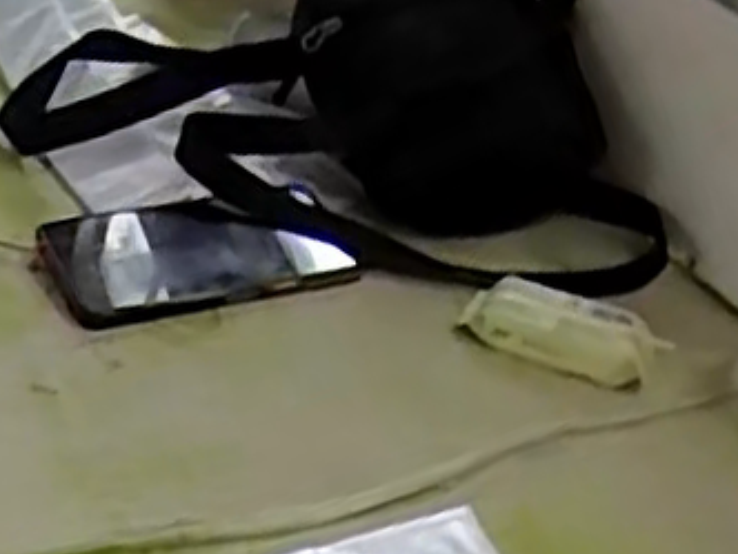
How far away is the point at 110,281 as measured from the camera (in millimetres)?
720

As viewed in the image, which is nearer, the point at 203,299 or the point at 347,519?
the point at 347,519

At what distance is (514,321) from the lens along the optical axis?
0.730 meters

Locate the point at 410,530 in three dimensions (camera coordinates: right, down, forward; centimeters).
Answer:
(1.6, 10.6, 60.1)

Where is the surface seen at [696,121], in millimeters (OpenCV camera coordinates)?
(174, -84, 785)

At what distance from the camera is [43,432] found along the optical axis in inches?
24.62

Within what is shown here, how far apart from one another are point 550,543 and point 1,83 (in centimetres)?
49.9

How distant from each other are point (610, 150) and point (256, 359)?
0.819ft

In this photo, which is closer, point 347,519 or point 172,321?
point 347,519

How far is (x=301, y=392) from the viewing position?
686mm

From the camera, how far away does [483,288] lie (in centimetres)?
76.6

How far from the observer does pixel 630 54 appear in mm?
799

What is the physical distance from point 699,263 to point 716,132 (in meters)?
0.081

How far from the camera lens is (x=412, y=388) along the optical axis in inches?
27.36

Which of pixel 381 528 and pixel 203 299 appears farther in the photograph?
pixel 203 299

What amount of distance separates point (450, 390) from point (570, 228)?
187 mm

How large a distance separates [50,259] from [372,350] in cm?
17.6

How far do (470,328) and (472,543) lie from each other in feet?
0.531

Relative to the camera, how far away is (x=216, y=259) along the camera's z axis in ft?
2.445

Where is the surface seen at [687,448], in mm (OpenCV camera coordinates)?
(149, 81, 692)

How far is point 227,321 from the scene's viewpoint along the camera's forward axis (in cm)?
72.6
